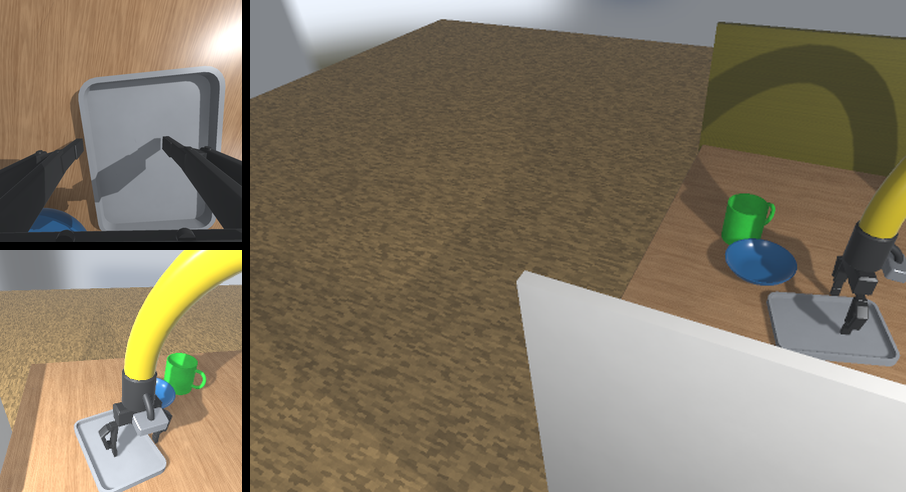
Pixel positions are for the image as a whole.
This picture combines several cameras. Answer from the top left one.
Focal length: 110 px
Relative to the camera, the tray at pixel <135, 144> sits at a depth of 13.4 centimetres.
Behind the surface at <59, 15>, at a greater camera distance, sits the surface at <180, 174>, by 2.7 centimetres.
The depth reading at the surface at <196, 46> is 11.6 centimetres.
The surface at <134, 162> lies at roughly 13.8 centimetres from the camera.
